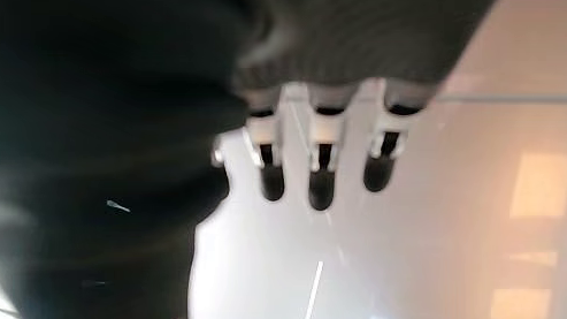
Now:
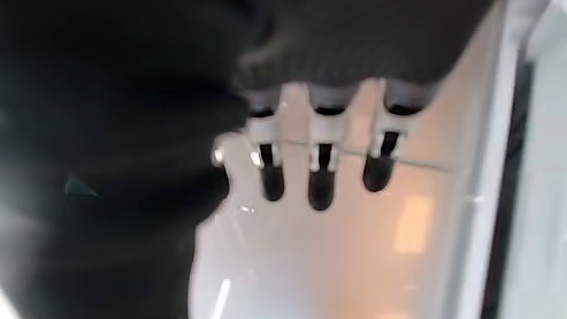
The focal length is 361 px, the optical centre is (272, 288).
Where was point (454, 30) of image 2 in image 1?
on the gripper
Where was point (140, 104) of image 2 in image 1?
on the gripper
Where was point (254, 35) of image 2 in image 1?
on the gripper
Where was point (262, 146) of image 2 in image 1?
on the gripper
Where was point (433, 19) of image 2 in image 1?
on the gripper
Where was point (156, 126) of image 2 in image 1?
on the gripper
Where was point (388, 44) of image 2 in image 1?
on the gripper
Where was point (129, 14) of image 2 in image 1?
on the gripper
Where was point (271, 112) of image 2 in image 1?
on the gripper
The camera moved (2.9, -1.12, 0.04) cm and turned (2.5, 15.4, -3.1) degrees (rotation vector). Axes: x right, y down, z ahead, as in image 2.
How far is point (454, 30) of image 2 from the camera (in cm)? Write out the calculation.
In image 1: it moves with the camera, so can't triangulate
Depth by eye ≈ 6.7 cm
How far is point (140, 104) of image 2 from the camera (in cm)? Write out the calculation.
In image 1: it moves with the camera, so can't triangulate
Depth by eye ≈ 5.0 cm
